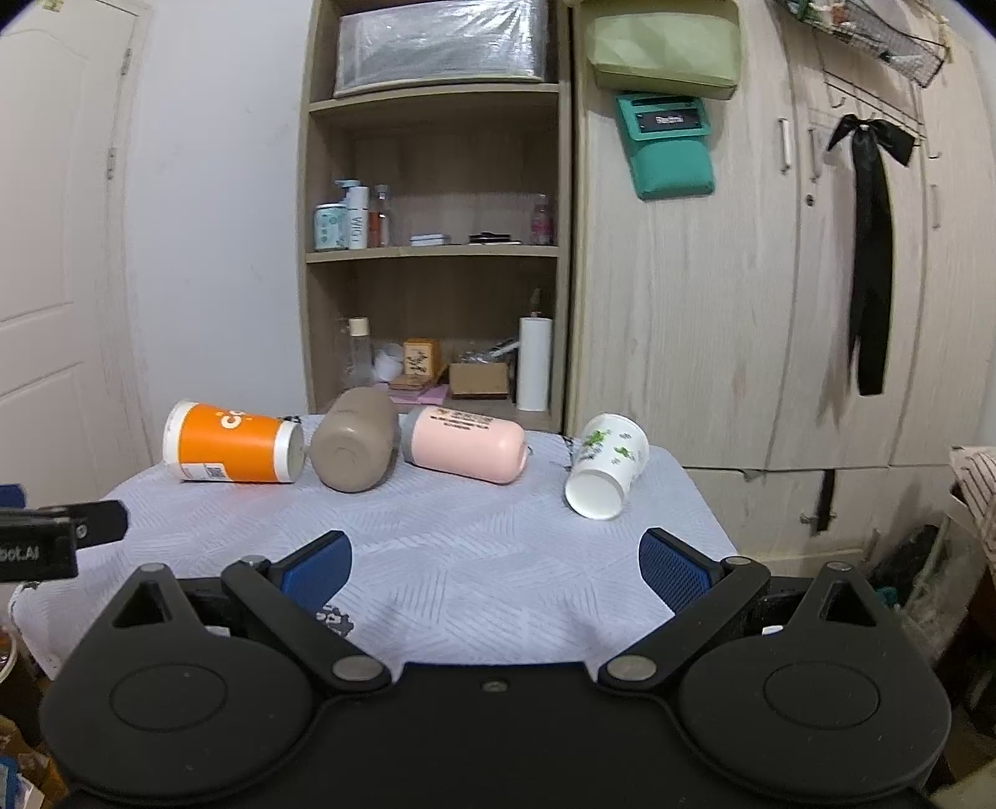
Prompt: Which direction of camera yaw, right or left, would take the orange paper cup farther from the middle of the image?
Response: Right

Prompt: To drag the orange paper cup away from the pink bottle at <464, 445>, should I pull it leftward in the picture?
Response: Yes

